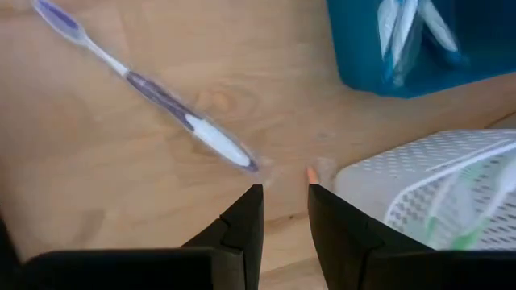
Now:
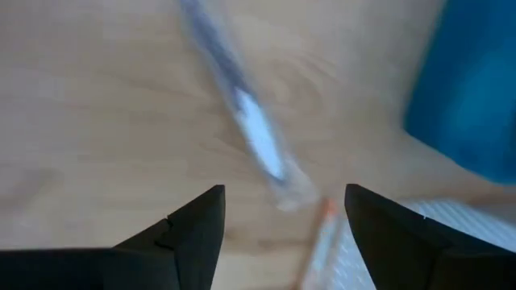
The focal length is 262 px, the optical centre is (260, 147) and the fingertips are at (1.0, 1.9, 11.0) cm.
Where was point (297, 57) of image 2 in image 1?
[223, 76]
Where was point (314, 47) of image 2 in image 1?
[234, 63]
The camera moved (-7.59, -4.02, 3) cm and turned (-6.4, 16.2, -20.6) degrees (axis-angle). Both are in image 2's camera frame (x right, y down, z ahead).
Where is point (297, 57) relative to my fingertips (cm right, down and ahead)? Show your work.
Same point in image 1: (223, 76)
Lens distortion: small
With the camera's turn undone = (223, 76) rotated by (6.4, -16.2, 20.6) degrees = (178, 14)
Parallax in x = 178 - 297 = -119 px
Pixels from centre = 178 - 260 = -82 px
Depth = (focal length × move right - pixels from centre × move ahead) / parallax = (262 × (-7.59) - (-82) × 3) / (-119) = (-1988.58 - (-246)) / (-119) = -1742.58 / (-119) = 14.6 cm
Right of the camera = (x - centre x) × depth / focal length = (297 - 260) × 14.6 / 262 = 2.1 cm
Down from the camera = (y - centre y) × depth / focal length = (57 - 147) × 14.6 / 262 = -5.0 cm
Offset = (right, down, depth) - fingertips = (2.1, -5.0, 14.6) - (1.0, 1.9, 11.0) = (1.1, -6.9, 3.6) cm
Between the fingers? no
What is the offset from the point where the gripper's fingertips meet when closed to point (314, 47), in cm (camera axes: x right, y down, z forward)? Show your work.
Same point in image 1: (234, 63)
Lens distortion: small
With the camera's turn undone = (234, 63) rotated by (6.4, -16.2, 20.6) degrees = (195, 6)
Parallax in x = 195 - 314 = -119 px
Pixels from centre = 195 - 260 = -65 px
Depth = (focal length × move right - pixels from centre × move ahead) / parallax = (262 × (-7.59) - (-65) × 3) / (-119) = (-1988.58 - (-195)) / (-119) = -1793.58 / (-119) = 15.1 cm
Right of the camera = (x - centre x) × depth / focal length = (314 - 260) × 15.1 / 262 = 3.1 cm
Down from the camera = (y - centre y) × depth / focal length = (47 - 147) × 15.1 / 262 = -5.8 cm
Offset = (right, down, depth) - fingertips = (3.1, -5.8, 15.1) - (1.0, 1.9, 11.0) = (2.1, -7.7, 4.1) cm
Between the fingers? no
